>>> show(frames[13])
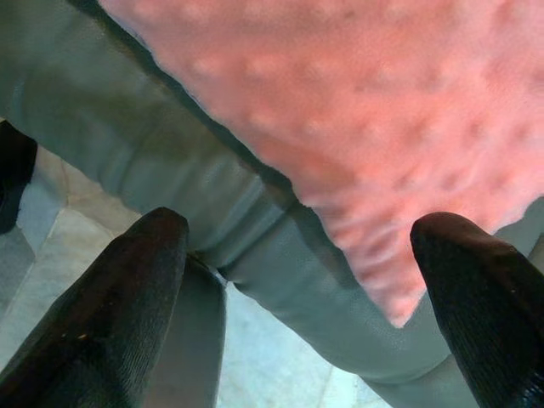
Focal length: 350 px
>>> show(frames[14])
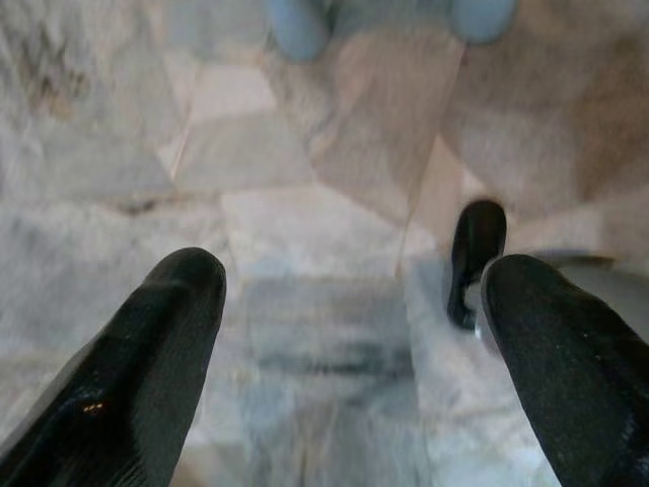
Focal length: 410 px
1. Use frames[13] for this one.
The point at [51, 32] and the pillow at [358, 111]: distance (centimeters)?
Approx. 15 centimeters
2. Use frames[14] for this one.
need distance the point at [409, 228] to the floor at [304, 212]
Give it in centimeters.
Approx. 17 centimeters
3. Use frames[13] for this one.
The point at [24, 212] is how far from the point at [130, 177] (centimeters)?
Approx. 59 centimeters
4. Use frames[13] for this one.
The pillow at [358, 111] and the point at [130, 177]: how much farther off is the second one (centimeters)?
Approx. 8 centimeters
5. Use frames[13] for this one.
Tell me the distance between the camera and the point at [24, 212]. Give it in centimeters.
Approx. 64 centimeters
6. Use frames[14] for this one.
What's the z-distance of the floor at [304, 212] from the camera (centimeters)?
Approx. 68 centimeters
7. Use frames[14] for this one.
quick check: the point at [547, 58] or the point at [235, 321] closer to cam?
The point at [547, 58]
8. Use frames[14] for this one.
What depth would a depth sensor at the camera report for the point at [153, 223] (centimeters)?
Approx. 75 centimeters
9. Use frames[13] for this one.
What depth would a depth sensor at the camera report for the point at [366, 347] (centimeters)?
Approx. 23 centimeters
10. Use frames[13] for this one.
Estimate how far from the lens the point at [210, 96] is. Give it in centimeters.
Approx. 14 centimeters
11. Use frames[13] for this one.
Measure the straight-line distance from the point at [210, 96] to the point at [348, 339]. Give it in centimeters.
Approx. 17 centimeters
